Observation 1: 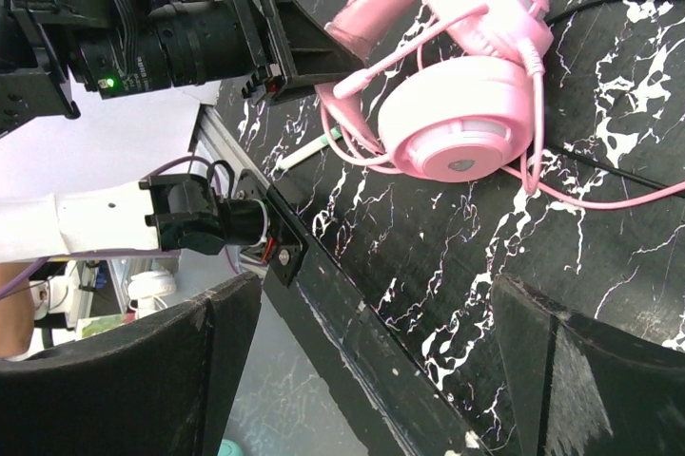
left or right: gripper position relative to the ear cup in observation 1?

left

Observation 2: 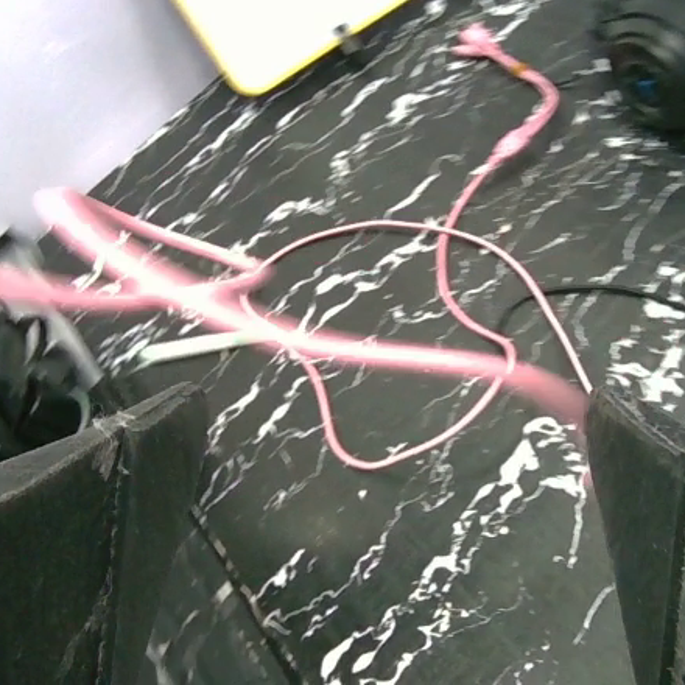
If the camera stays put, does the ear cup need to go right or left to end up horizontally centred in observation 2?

left

